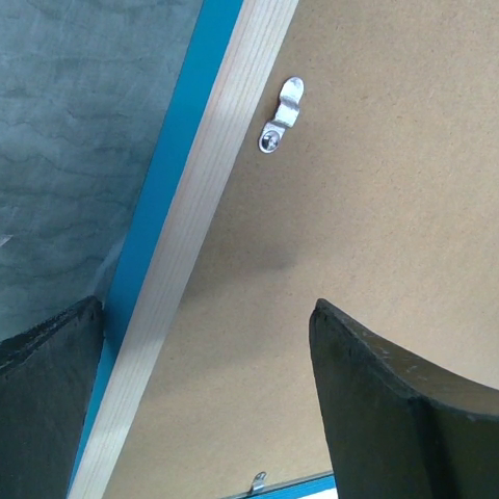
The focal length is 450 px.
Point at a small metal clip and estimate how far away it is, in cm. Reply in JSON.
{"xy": [281, 124], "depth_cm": 13.7}
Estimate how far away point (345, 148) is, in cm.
15.4
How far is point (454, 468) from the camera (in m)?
0.057
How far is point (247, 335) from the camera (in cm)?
18.2
